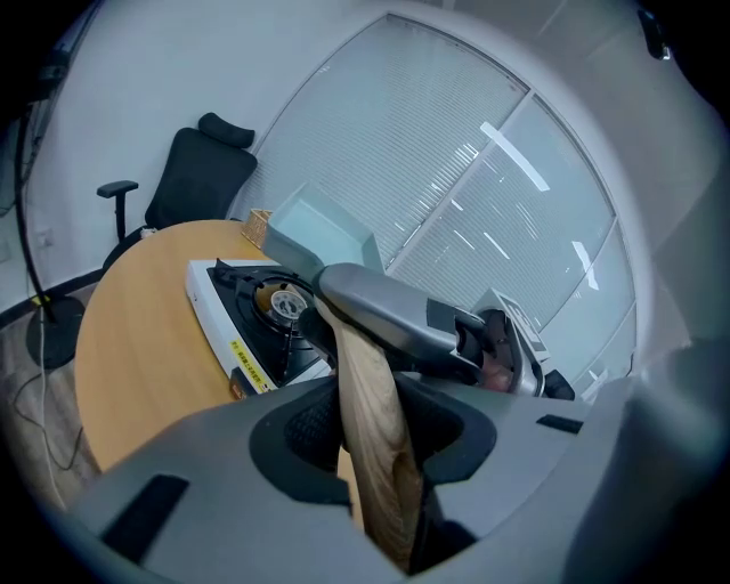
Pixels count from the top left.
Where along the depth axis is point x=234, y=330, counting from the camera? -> 178 millimetres
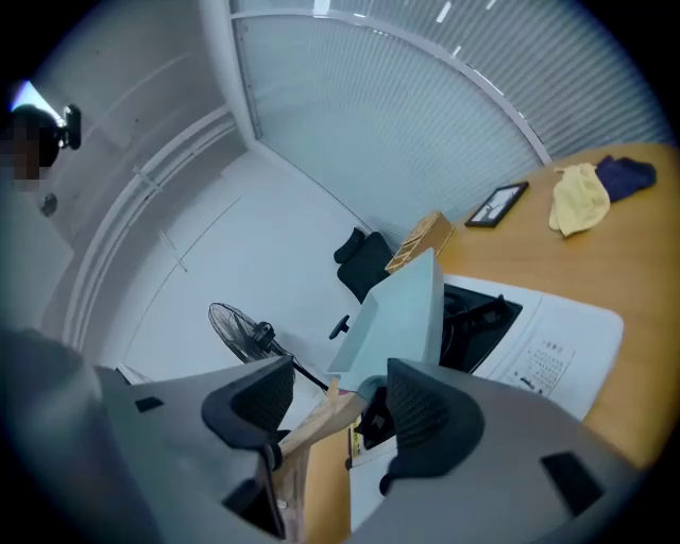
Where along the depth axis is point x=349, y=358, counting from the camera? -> 230 millimetres
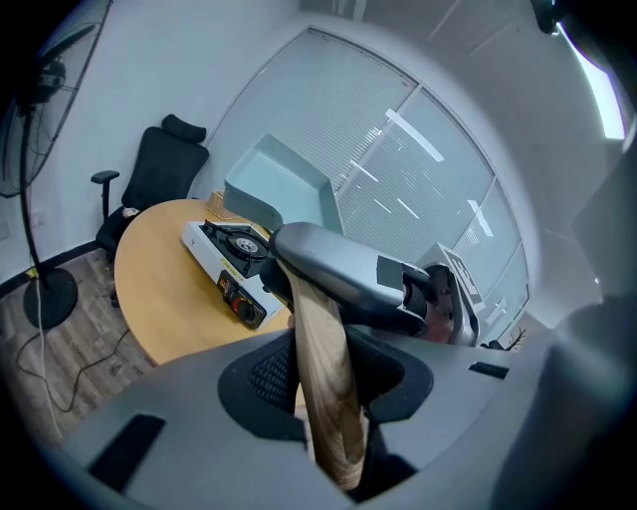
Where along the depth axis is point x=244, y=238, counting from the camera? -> 432 millimetres
